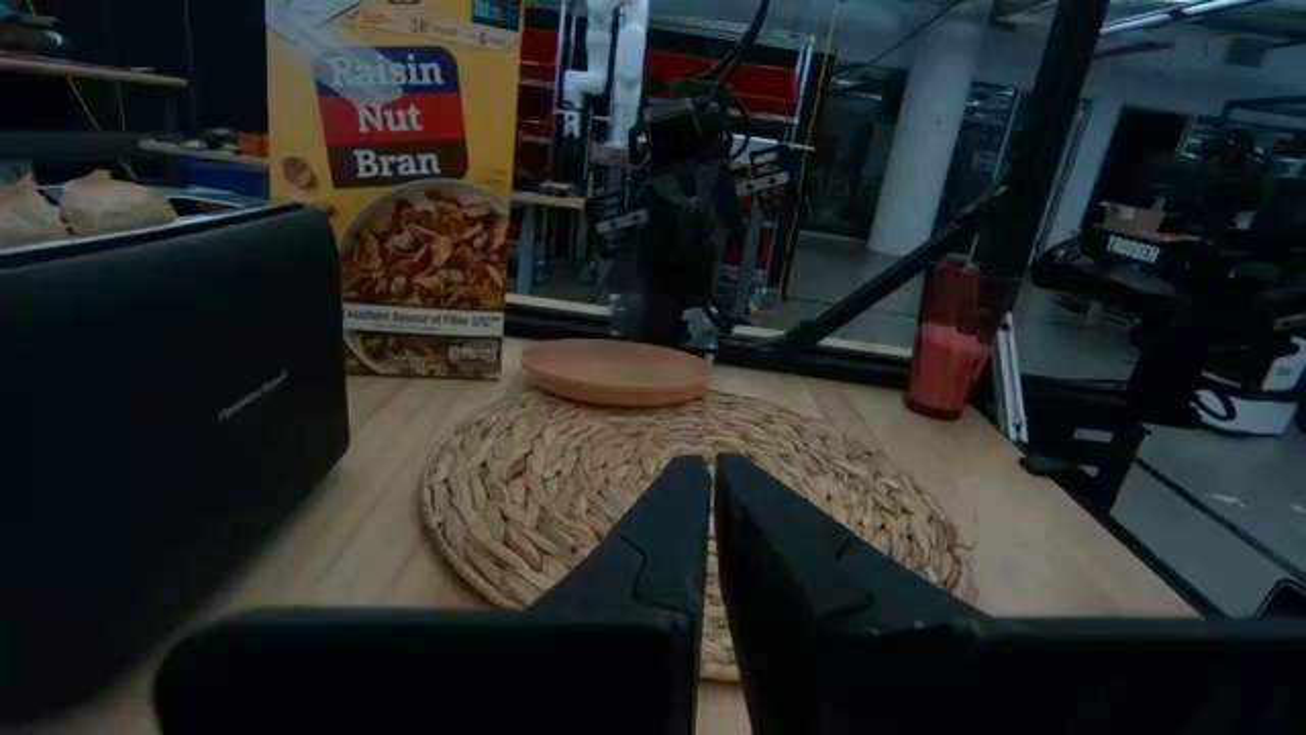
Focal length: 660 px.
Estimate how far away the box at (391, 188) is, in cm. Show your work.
Physical size ≈ 18.8 cm
Opposite edges: (272, 188), (509, 188)
Apparent size = 509 - 272 = 237 px
Depth = focal length * physical size / apparent size = 660 * 18.8 / 237 = 52.4 cm
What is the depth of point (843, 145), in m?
5.159
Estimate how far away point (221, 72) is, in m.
3.719
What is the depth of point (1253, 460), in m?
3.002
